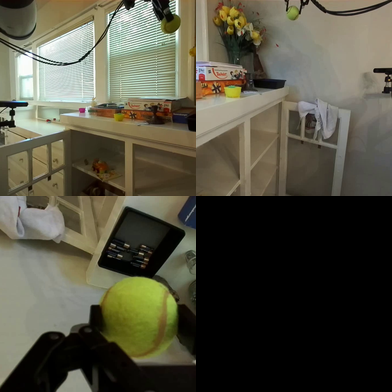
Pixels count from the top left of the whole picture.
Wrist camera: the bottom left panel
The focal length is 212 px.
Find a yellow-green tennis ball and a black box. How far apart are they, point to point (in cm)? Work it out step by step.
Yellow-green tennis ball: at (139, 322), depth ≈ 14.1 cm
Black box: at (145, 227), depth ≈ 53.6 cm
Gap in the image plane ≈ 20.0 cm
Depth gap = 53.6 − 14.1 = 39.5 cm
Total distance = √(gap in the image plane² + depth gap²) = √(20.0² + 39.5²) = 44.3 cm
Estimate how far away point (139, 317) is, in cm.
14.1
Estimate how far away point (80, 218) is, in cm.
82.4
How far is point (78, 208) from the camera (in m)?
0.871
